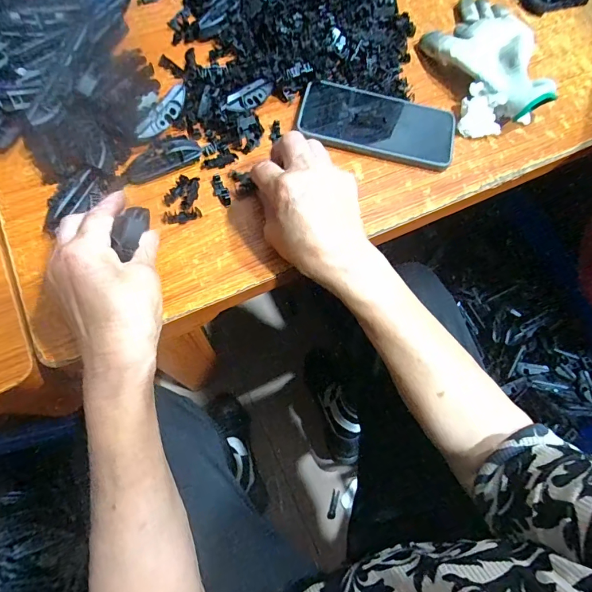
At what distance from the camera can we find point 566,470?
0.863ft

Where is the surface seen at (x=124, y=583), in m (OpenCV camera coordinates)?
(-0.112, 0.188, 0.259)

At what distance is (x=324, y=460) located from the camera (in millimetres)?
857

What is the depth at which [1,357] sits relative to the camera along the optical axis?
1.045 feet

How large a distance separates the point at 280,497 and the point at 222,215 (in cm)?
70.9

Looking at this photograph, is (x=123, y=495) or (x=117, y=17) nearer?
(x=123, y=495)

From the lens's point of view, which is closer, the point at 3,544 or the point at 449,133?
the point at 449,133

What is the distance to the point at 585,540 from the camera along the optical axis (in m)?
0.23

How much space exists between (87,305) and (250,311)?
69.5 centimetres

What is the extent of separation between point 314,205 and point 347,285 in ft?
0.23

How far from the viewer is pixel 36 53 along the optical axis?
15.64 inches

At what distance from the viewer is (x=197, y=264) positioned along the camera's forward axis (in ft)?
1.17

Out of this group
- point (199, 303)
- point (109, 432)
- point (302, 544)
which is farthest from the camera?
point (302, 544)

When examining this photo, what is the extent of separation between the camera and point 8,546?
589 millimetres

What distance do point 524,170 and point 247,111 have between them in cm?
30.2

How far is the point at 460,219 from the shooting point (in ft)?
2.54

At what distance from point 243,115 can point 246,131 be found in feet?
0.05

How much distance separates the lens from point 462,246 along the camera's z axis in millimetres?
768

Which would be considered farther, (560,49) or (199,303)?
(560,49)

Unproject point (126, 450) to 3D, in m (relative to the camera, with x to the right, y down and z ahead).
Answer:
(-0.113, 0.103, 0.262)

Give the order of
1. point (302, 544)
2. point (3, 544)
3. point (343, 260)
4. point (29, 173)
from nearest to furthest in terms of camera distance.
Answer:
1. point (343, 260)
2. point (29, 173)
3. point (3, 544)
4. point (302, 544)

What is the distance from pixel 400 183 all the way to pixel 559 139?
0.20m

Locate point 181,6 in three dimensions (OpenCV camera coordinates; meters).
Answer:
(-0.139, -0.353, 0.475)
